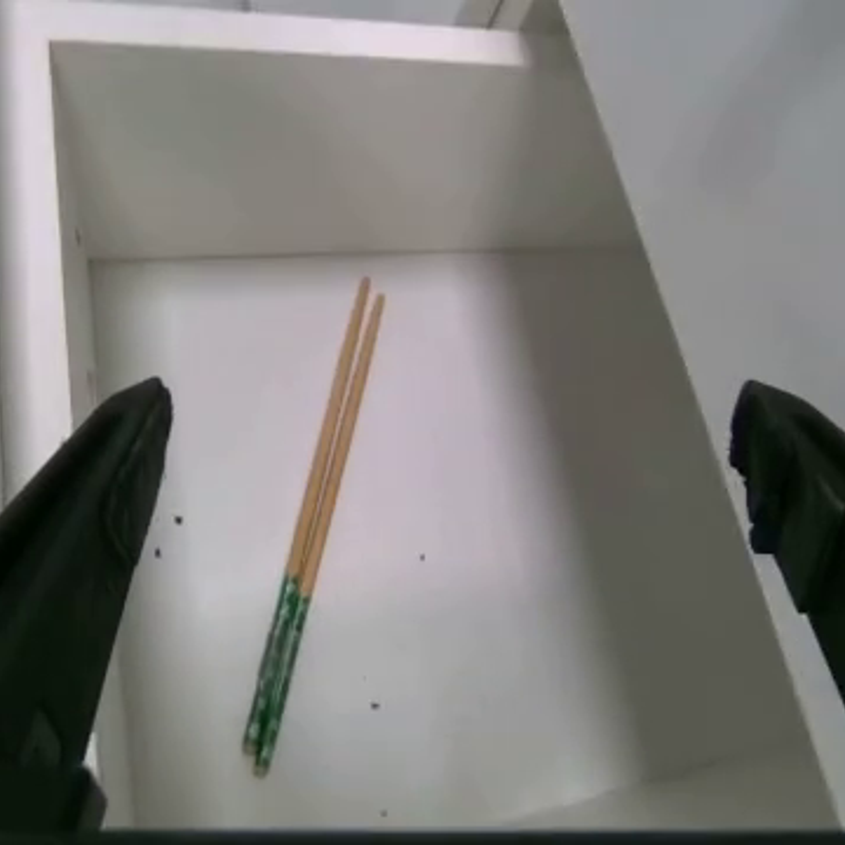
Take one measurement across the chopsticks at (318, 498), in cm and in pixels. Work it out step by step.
Real span ≈ 23.3 cm
Edges: (253, 762), (372, 286)
Span in the image = √((372 - 253)² + (762 - 286)²) = 491 px
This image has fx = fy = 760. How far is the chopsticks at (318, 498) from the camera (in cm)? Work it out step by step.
Depth = focal length × real span / span in the image = 760 × 23.3 / 491 = 36.1 cm
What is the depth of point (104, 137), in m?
0.291
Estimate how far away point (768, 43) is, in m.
0.178
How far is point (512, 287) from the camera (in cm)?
42.0
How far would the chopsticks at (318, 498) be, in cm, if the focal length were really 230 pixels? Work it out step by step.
Depth = focal length × real span / span in the image = 230 × 23.3 / 491 = 10.9 cm
